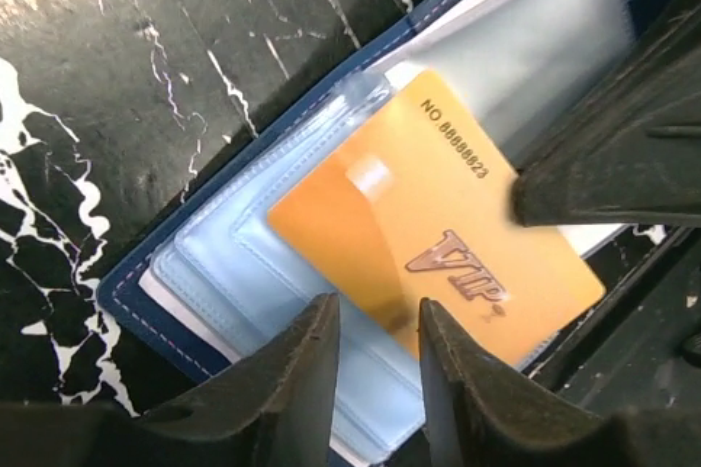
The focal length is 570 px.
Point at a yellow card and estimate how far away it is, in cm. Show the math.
Location: (402, 218)
Endpoints: (367, 312), (511, 185)
Size in pixels = √((511 − 367)² + (312 − 185)²) = 192 px
Real size ≈ 5.0 cm
Distance = focal length × real size ÷ size in pixels = 570 × 5.0 ÷ 192 = 14.8 cm
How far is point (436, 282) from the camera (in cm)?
15.3
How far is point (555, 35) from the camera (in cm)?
14.6
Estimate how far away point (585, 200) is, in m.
0.141
